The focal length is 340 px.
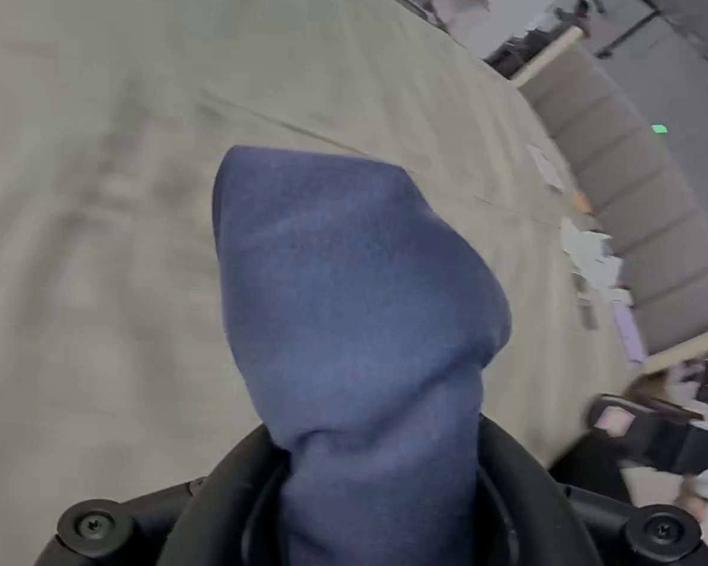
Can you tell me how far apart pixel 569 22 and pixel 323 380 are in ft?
16.36

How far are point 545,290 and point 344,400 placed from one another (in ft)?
1.65

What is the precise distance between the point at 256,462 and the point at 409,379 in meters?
0.05

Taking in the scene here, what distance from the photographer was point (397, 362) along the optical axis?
73mm

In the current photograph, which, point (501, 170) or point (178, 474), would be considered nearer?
point (178, 474)

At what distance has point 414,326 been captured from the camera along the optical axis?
75 mm

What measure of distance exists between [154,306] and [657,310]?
3.631 feet

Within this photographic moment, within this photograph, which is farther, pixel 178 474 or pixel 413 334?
pixel 178 474

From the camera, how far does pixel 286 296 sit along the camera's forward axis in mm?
79

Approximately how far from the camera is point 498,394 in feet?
1.04

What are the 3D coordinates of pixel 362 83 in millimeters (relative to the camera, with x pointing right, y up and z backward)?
(8, 287, -431)

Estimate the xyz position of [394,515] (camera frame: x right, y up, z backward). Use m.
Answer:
(0.008, -0.055, -0.067)

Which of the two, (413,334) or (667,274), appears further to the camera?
(667,274)

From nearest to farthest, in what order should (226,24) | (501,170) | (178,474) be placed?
(178,474)
(226,24)
(501,170)

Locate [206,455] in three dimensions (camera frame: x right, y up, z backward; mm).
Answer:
(-85, -100, -168)

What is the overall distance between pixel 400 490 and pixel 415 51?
817mm

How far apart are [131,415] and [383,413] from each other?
0.527ft

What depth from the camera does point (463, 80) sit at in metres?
0.74

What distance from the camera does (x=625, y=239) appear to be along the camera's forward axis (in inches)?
30.91

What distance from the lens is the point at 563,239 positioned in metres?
0.63

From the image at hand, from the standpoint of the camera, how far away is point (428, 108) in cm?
52.5

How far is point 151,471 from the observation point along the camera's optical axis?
0.483ft

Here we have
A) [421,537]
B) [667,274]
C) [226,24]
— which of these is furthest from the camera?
[667,274]
